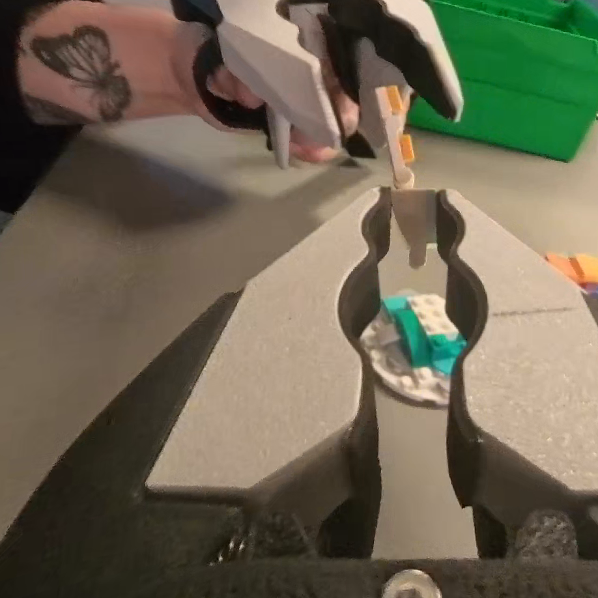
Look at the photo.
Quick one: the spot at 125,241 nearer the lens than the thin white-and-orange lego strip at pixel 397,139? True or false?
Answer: false
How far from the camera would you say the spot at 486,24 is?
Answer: Around 33.9 cm.
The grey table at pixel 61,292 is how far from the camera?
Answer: Approximately 24.8 cm.
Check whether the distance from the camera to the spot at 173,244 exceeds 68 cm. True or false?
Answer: false
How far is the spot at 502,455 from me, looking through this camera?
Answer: It's 6.7 cm away.
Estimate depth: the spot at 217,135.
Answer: Roughly 36.5 cm from the viewpoint.
